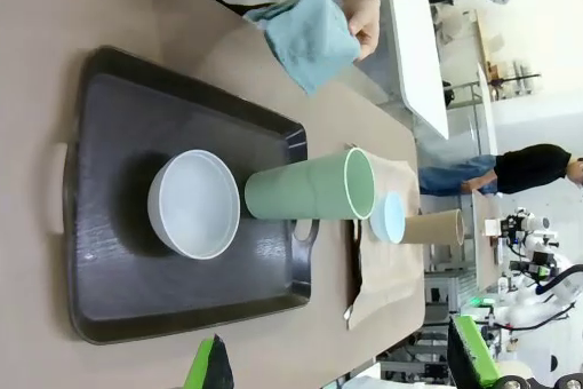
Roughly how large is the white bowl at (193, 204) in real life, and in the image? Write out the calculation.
True span ≈ 12.3 cm
Edge pixels: (193, 150), (193, 257)
Apparent span = 257 - 150 = 107 px
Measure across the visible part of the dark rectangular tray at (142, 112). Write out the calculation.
True span ≈ 31.3 cm
Edge pixels: (184, 76), (196, 328)
Apparent span = √((196 - 184)² + (328 - 76)²) = 252 px
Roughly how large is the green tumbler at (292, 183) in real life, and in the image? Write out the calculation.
True span ≈ 18.1 cm
Edge pixels: (246, 183), (374, 183)
Apparent span = 374 - 246 = 128 px
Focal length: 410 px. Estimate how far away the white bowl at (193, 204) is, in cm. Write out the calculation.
Distance = focal length × true span / apparent span = 410 × 12.3 / 107 = 47.1 cm
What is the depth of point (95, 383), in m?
0.35
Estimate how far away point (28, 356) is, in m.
0.29
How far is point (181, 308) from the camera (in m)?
0.48
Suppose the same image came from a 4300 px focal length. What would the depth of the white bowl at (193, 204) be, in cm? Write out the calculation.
Distance = focal length × true span / apparent span = 4300 × 12.3 / 107 = 494.3 cm
